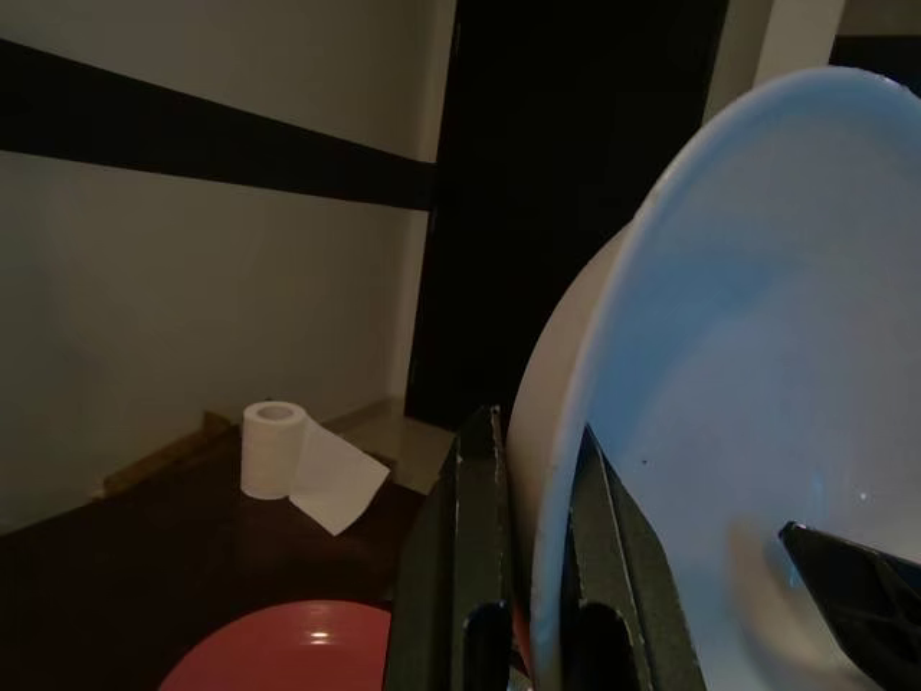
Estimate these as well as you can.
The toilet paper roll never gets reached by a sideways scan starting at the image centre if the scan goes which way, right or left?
right
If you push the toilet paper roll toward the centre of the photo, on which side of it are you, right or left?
left
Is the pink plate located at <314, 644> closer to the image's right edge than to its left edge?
no
